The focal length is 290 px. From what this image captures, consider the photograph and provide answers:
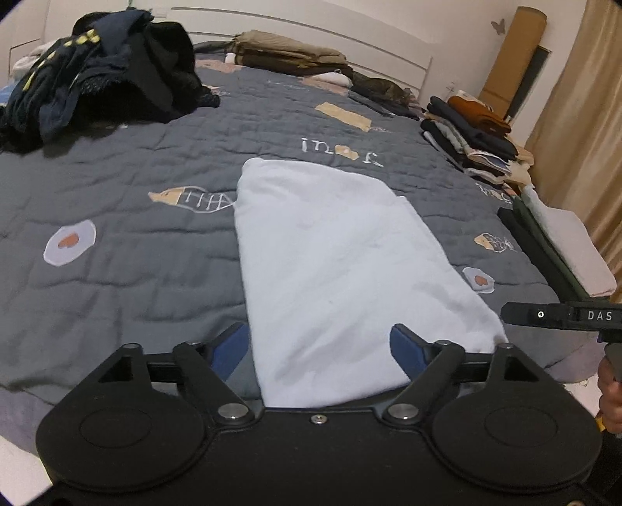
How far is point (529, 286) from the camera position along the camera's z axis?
17.99 inches

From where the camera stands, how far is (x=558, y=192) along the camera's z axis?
1.22m

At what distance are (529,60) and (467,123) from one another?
1.42 meters

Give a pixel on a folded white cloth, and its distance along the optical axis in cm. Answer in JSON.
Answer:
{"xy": [342, 273], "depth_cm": 28.3}

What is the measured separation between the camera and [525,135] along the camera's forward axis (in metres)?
1.47

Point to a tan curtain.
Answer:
[583, 117]

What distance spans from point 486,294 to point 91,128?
0.78 meters

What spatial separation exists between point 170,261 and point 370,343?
0.669ft

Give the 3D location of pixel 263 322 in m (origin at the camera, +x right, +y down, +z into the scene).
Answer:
(-0.044, 0.052, 0.225)

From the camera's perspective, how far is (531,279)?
1.578ft

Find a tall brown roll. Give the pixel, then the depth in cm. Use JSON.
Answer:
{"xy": [513, 58], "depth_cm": 136.6}

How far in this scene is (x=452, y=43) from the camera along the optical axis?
1511 mm

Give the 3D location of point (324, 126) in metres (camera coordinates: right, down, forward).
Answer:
(0.013, -0.352, 0.737)

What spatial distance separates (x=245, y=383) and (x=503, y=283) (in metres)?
0.44

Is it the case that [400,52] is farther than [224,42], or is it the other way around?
[400,52]

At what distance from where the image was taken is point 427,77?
169.2cm

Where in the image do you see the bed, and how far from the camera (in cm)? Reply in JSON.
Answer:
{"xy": [117, 241], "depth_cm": 25.3}

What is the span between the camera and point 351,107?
3.459 ft

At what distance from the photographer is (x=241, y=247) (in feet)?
0.93

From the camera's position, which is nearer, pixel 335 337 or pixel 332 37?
pixel 335 337

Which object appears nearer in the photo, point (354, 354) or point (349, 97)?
point (354, 354)
